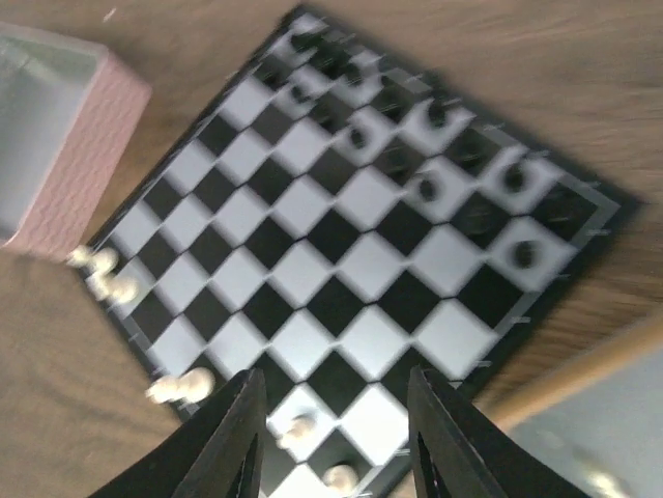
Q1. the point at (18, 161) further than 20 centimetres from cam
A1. Yes

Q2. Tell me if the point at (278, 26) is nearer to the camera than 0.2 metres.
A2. No

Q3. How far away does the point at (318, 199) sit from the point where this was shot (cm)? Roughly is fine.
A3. 27 centimetres

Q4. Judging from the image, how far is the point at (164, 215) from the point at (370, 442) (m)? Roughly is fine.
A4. 0.21 metres

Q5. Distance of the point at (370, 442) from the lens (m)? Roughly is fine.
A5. 0.22 metres

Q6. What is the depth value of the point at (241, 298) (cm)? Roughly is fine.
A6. 27 centimetres

